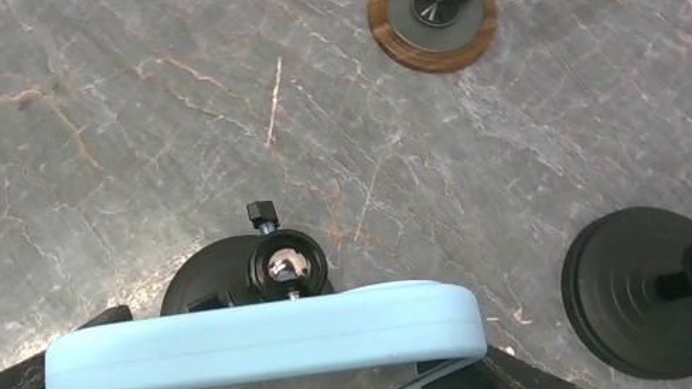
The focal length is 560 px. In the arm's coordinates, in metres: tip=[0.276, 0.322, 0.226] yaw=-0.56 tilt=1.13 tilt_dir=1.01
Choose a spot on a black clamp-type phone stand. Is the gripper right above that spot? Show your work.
Black clamp-type phone stand: pixel (648, 277)
Spot straight below the gripper: (273, 324)
Error right in the image ≈ 0.237 m
Error up in the image ≈ 0.053 m
Image right, in the arm's axes = (cos(yaw), sin(yaw)) = (cos(-0.56), sin(-0.56)) = (0.847, -0.531)
Image up, in the arm's axes = (-sin(yaw), cos(yaw)) = (0.531, 0.847)
Move = error right * image right + error up * image up = 0.237 * (0.847, -0.531) + 0.053 * (0.531, 0.847) = (0.229, -0.081) m
Target = tip + move = (0.276, 0.322) + (0.229, -0.081) = (0.505, 0.241) m
Length of the move = sqrt(0.229^2 + (-0.081)^2) = 0.243 m
Lined up (within 0.02 m)? 0.243 >= 0.02, so no
